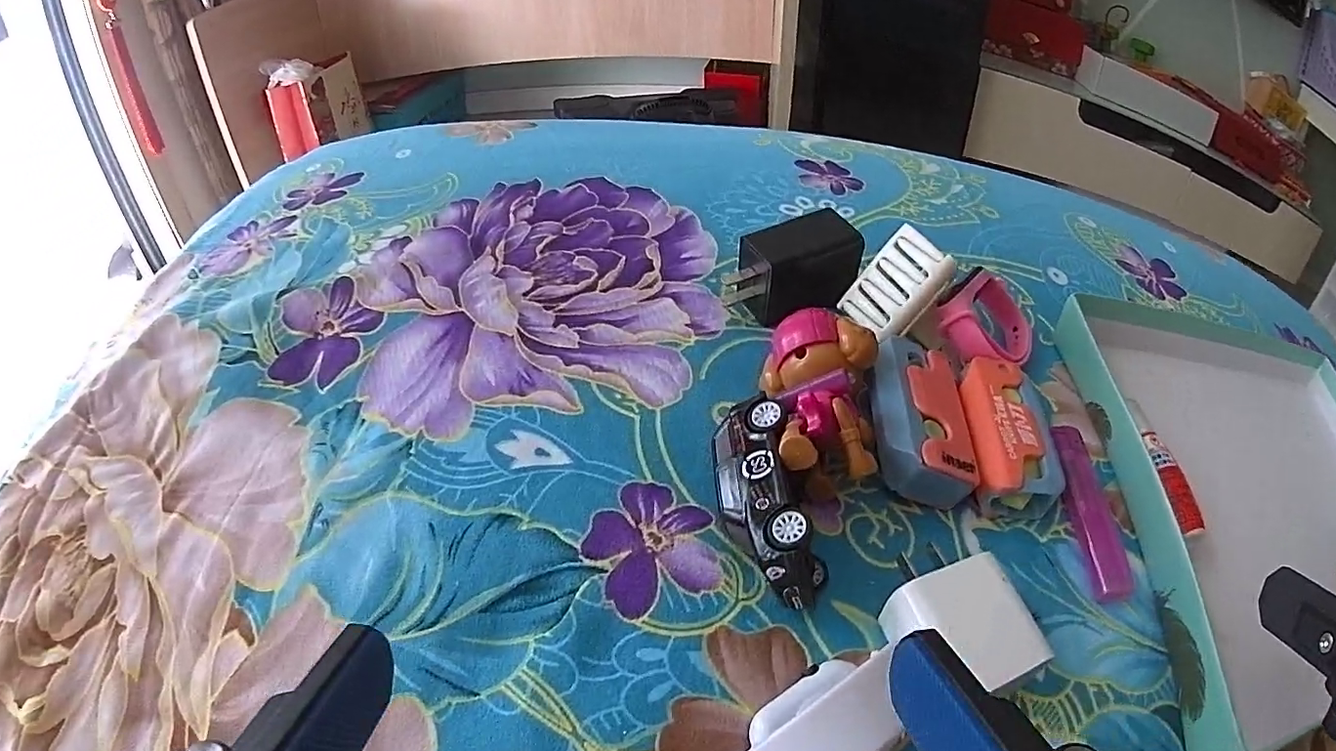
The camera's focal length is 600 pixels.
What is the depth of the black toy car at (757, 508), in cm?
18.1
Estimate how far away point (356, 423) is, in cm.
23.7
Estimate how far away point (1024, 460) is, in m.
0.194
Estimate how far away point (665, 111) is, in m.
0.952
